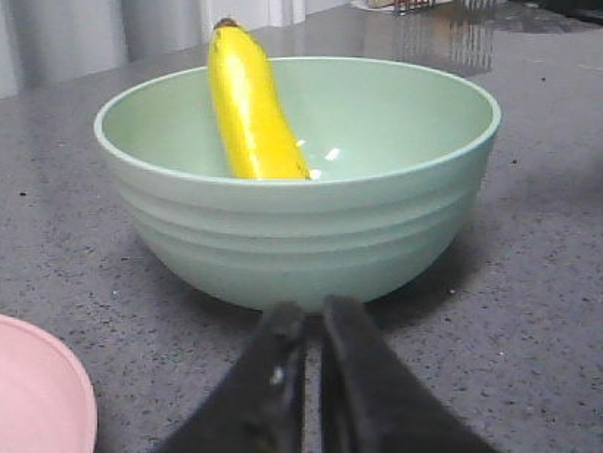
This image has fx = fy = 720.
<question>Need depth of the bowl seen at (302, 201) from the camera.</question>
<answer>The bowl seen at (302, 201) sits about 278mm away.</answer>
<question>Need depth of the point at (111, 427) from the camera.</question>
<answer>The point at (111, 427) sits about 296mm away.</answer>
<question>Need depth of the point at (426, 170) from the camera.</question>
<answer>The point at (426, 170) sits about 286mm away.</answer>
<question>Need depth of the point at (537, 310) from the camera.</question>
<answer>The point at (537, 310) sits about 361mm away.</answer>
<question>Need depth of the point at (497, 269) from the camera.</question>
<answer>The point at (497, 269) sits about 396mm away.</answer>
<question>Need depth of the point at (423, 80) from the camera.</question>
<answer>The point at (423, 80) sits about 414mm away.</answer>
